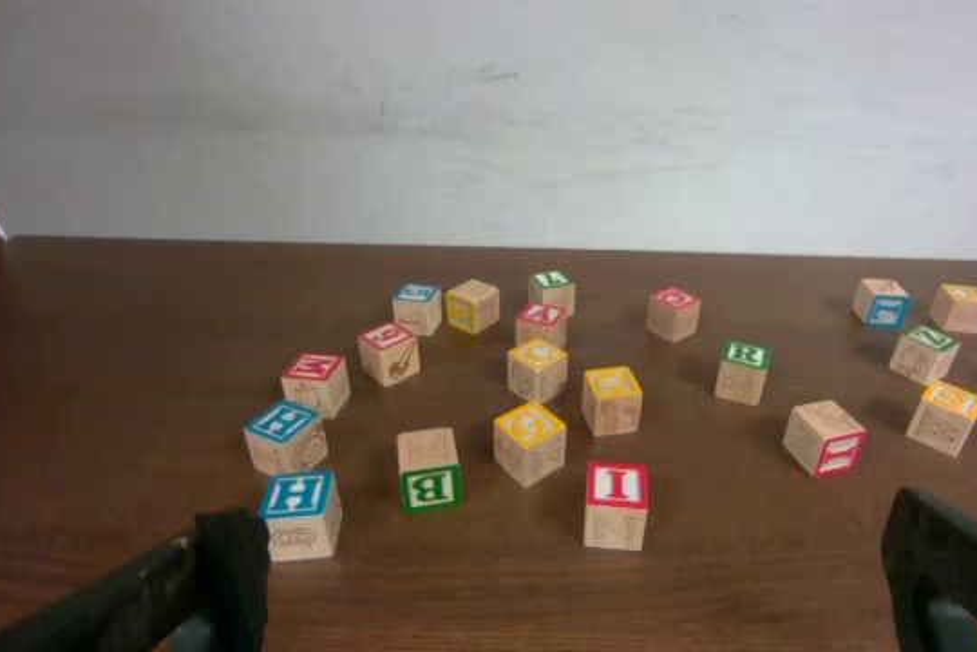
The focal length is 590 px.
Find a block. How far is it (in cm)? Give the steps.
Pixel: (616, 480)
Edge pixels: (615, 549), (619, 464)
Size in pixels = √((619 − 615)² + (549 − 464)²) = 85 px
Physical size ≈ 4.2 cm
Depth = focal length × physical size / size in pixels = 590 × 4.2 / 85 = 29.2 cm
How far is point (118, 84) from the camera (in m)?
0.540
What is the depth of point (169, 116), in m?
0.556
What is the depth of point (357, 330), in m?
0.468
